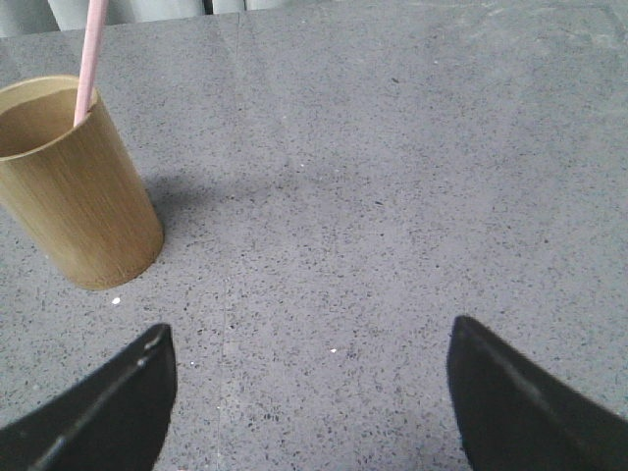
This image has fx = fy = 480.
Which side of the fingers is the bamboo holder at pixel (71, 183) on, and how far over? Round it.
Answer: 14 centimeters left.
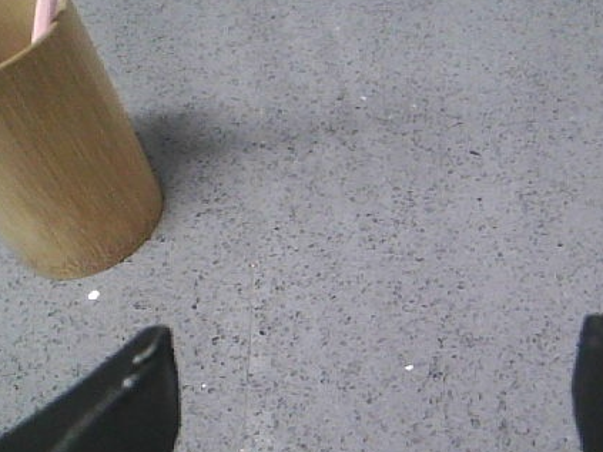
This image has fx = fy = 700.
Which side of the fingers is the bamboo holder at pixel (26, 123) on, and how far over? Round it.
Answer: 14 centimeters left.
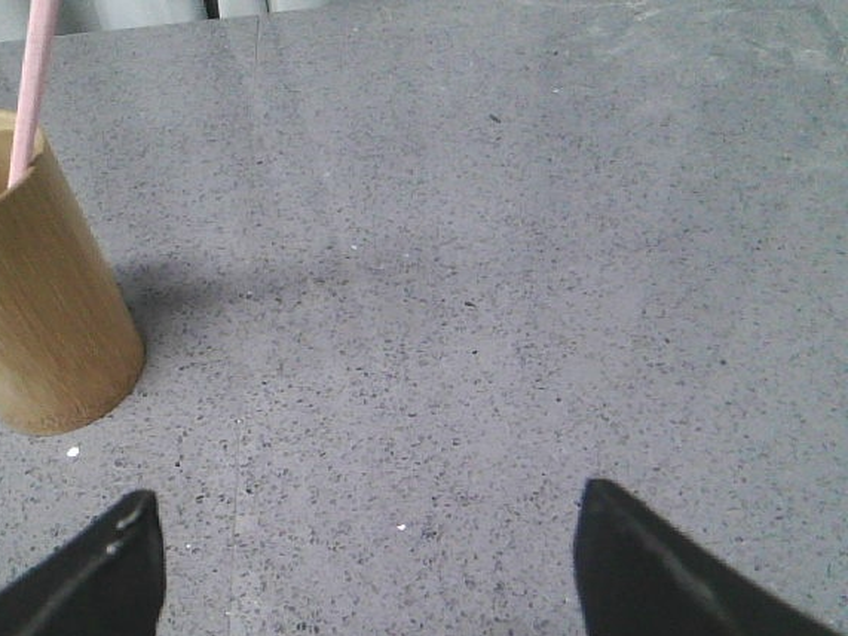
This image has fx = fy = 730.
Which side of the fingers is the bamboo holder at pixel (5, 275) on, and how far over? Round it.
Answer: 14 centimeters left.
